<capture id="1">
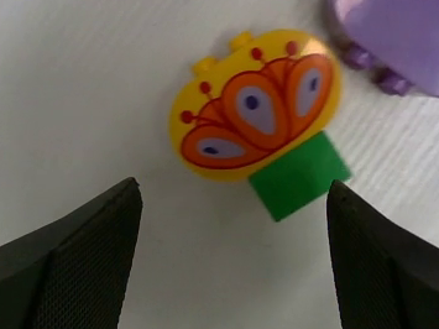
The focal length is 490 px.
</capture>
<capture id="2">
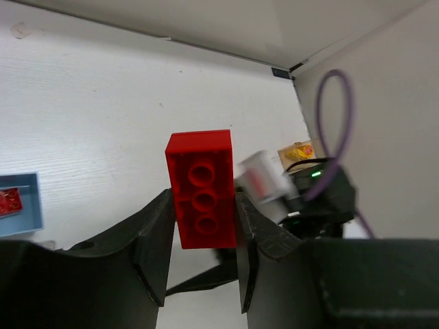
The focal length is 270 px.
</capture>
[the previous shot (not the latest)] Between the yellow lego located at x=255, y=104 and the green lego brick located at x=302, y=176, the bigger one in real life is the yellow lego.
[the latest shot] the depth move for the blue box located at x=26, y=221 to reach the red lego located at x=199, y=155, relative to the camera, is closer
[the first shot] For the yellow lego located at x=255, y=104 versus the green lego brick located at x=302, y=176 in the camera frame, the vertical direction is up.
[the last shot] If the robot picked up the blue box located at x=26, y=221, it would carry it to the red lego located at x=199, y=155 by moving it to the right in the frame.
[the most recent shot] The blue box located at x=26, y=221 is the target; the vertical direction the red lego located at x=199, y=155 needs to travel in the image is down.
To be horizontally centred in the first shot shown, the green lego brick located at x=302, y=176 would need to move left.
